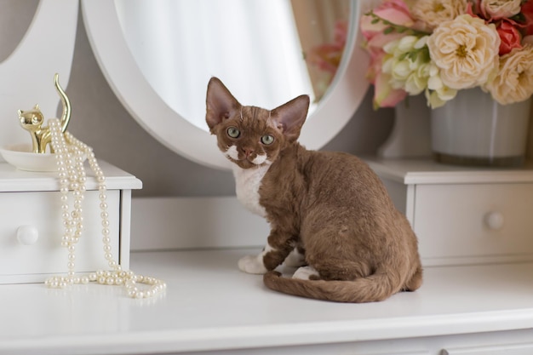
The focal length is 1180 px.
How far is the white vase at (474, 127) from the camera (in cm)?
165.9
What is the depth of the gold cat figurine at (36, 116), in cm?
149.5
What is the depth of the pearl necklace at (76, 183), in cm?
144.2
